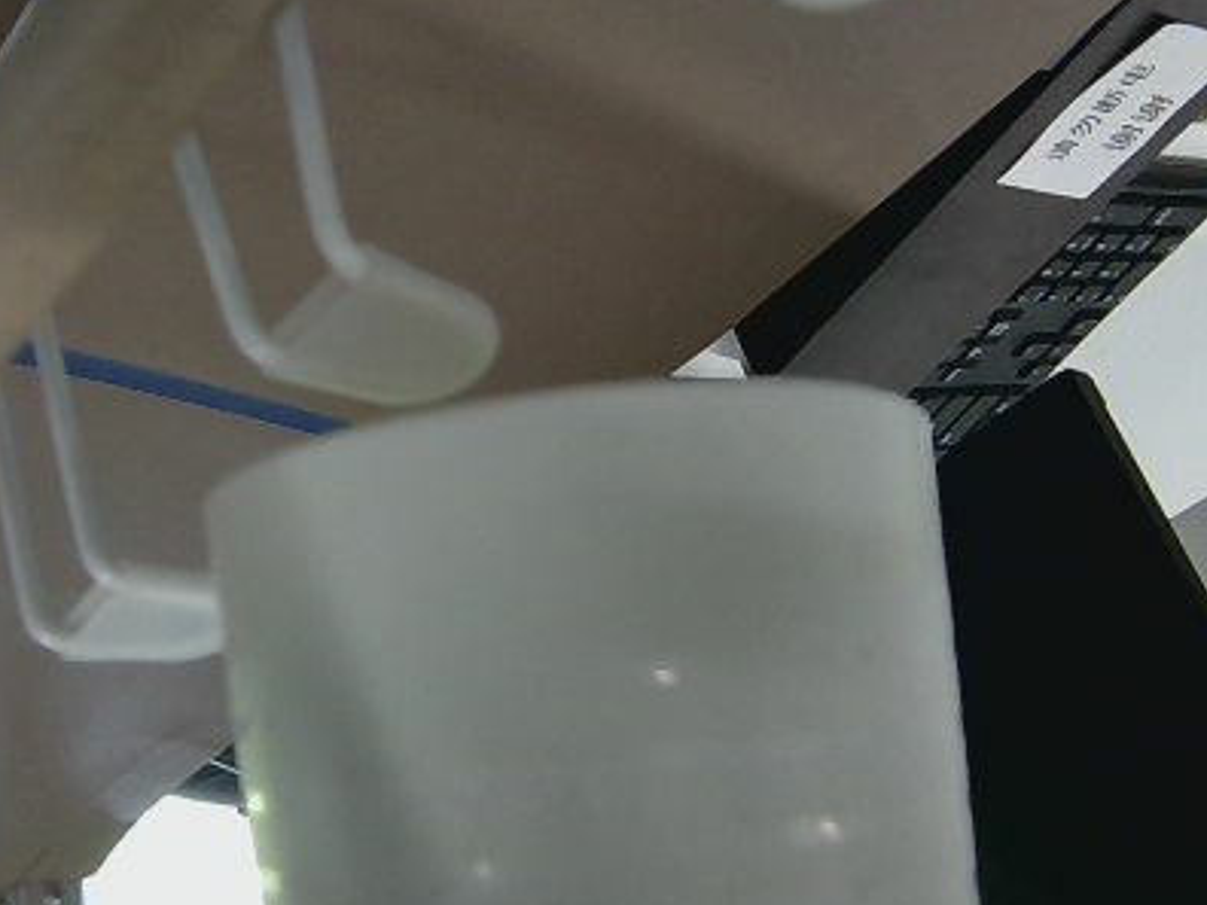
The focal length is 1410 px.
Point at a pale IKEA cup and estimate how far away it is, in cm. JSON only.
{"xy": [595, 674], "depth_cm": 10.4}
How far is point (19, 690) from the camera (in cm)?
53.6
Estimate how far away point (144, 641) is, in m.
0.20
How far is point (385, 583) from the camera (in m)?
0.11
